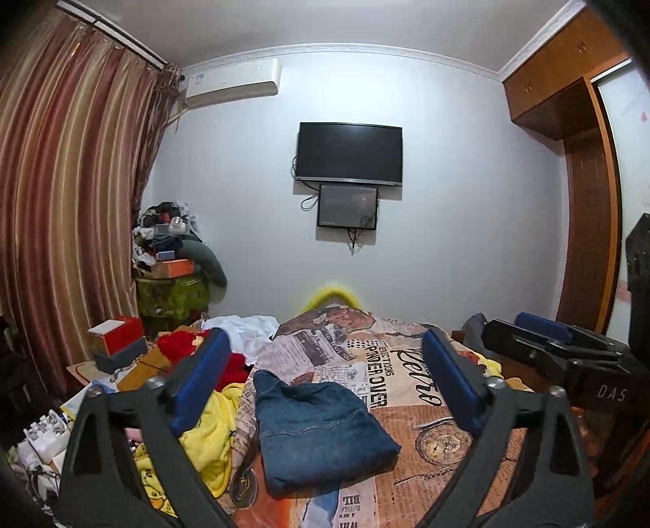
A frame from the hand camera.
- point (x=185, y=185) range from camera: 1.82 m
- the folded blue denim garment located at (x=320, y=430) range from camera: 0.40 m
- the newspaper-print bedspread located at (x=406, y=365) range from camera: 0.67 m
- point (x=178, y=165) range from camera: 1.80 m
